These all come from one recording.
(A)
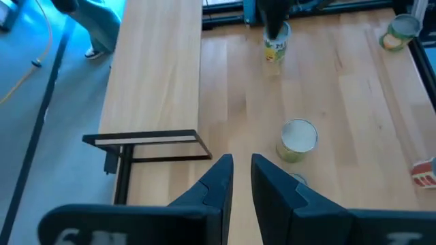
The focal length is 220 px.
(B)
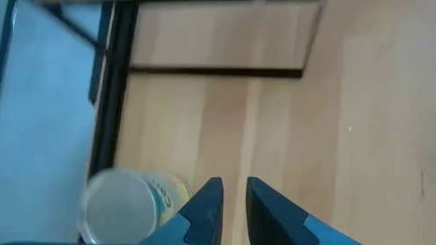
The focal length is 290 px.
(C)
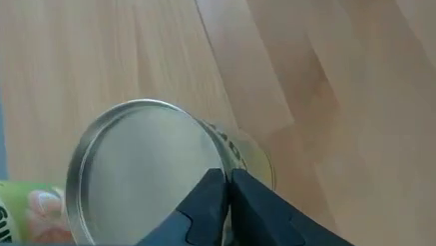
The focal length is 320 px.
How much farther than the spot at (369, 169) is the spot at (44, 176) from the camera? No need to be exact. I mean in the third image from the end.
About 103 cm
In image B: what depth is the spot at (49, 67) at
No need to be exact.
About 140 cm
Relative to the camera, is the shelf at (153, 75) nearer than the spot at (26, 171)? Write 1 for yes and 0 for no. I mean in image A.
1
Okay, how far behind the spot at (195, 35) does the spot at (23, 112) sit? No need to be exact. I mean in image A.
About 125 cm
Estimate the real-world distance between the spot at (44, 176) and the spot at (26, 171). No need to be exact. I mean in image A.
About 15 cm
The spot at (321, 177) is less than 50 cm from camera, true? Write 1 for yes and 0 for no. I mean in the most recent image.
1
